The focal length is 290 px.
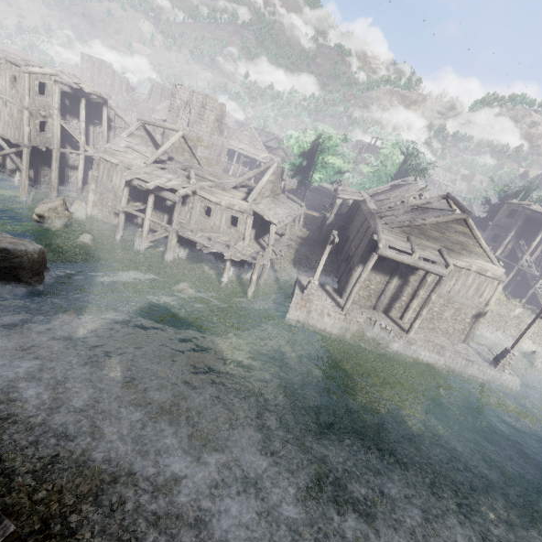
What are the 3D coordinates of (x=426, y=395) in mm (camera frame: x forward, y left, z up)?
(16415, -8841, -7057)

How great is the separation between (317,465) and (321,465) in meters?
0.17

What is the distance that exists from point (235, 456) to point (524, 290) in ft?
115

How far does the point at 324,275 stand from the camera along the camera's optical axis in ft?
88.1

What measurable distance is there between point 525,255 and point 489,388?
18161 mm

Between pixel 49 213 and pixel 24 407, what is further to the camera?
pixel 49 213

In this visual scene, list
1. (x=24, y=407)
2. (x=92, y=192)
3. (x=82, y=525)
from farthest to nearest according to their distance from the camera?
(x=92, y=192)
(x=24, y=407)
(x=82, y=525)

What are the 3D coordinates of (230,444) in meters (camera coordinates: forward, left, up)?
(10.52, 1.45, -6.25)

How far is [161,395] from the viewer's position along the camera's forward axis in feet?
38.2

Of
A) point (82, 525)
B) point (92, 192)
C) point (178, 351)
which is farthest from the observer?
point (92, 192)

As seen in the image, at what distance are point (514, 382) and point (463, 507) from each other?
12.2m

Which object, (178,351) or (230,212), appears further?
(230,212)

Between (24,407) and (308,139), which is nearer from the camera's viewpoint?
(24,407)

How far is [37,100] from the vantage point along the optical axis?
2389 cm

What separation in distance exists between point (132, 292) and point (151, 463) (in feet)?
36.0

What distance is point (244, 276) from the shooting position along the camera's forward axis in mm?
23387

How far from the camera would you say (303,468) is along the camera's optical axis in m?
10.4

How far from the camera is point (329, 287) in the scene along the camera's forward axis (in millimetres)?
22605

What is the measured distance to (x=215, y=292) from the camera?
20285 mm

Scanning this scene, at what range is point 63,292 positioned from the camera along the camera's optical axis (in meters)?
16.0

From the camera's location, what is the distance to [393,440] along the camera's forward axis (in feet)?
42.0

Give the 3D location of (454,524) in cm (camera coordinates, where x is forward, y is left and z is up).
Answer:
(1003, -643, -885)

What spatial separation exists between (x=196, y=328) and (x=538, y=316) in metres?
21.1
